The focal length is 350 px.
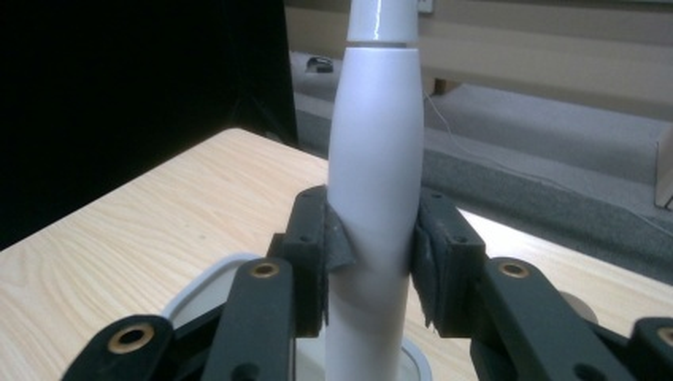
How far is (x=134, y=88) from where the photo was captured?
0.848m

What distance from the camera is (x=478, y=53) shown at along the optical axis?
150.5cm

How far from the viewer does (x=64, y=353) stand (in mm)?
299

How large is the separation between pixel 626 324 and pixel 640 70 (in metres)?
1.408

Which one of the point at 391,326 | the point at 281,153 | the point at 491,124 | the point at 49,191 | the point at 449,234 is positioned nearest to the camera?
the point at 449,234

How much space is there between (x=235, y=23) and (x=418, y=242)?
1.117 meters

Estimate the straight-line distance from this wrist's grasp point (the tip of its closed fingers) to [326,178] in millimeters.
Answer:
371

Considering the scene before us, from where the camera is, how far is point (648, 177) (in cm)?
163.3

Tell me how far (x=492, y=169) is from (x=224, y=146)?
1.527 meters

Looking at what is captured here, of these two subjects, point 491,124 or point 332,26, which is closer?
point 332,26

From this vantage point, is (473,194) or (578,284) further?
(473,194)

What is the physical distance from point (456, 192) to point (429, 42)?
2.338 ft

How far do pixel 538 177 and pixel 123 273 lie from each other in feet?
5.853

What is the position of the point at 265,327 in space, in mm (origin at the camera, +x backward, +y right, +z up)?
(-54, -11, -22)

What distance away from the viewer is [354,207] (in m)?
0.087

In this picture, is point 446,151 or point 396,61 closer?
point 396,61

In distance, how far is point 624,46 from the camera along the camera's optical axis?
1250 millimetres

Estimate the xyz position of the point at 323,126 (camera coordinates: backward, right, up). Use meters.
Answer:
(-2.009, -0.075, 0.372)

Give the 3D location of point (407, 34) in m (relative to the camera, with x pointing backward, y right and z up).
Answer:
(-0.082, 0.017, 0.037)

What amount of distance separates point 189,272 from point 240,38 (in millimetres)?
902

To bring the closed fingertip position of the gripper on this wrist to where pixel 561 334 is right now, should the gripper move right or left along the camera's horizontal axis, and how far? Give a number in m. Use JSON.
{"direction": "right", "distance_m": 0.025}

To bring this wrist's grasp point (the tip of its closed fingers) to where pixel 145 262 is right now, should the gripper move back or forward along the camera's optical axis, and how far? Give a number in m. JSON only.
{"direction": "forward", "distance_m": 0.262}

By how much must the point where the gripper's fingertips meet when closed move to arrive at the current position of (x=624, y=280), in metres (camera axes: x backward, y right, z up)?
(-0.224, 0.275, -0.082)

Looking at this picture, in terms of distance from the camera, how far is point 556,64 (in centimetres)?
137.8

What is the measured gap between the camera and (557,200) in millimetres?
1538

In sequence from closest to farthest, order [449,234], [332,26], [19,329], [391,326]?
[449,234]
[391,326]
[19,329]
[332,26]

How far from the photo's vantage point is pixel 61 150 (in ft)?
2.457
